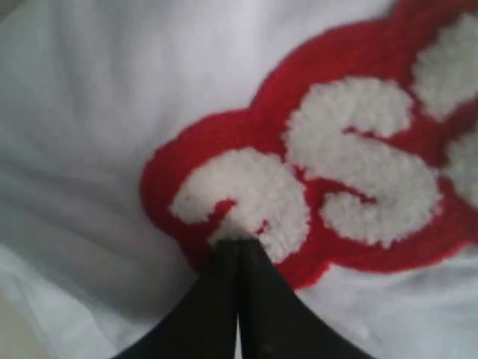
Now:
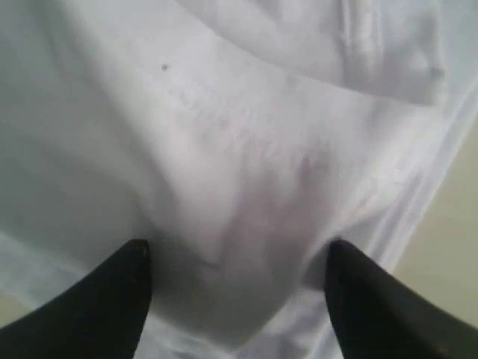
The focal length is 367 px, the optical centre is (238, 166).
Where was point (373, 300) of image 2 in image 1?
on the gripper
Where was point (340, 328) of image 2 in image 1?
on the gripper
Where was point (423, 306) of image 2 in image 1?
on the gripper
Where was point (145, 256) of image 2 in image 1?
on the gripper
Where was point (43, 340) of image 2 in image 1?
on the gripper
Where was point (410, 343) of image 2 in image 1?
on the gripper
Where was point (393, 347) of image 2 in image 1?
on the gripper
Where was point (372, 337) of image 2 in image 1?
on the gripper
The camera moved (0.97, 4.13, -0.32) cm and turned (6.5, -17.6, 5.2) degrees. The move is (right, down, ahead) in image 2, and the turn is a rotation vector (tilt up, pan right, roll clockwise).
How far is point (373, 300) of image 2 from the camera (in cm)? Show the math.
In image 1: it moves with the camera, so can't triangulate
Depth ≈ 8.5 cm
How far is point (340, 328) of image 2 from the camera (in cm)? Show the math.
In image 1: it moves with the camera, so can't triangulate
Depth ≈ 10.6 cm
